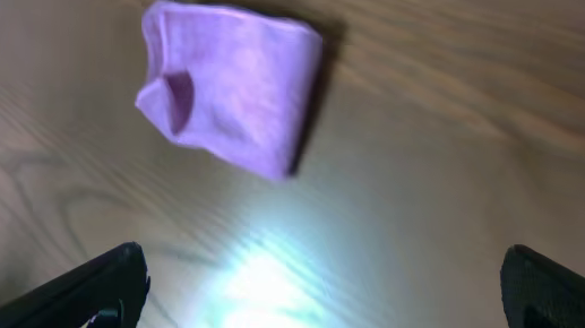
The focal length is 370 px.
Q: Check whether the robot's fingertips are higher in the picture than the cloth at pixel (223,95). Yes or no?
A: no
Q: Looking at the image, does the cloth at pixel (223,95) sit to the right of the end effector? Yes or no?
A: no
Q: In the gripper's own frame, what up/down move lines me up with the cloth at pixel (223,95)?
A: down 0.9 inches
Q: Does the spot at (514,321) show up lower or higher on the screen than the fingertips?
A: lower
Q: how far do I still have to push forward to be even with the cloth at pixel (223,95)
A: 8.6 inches
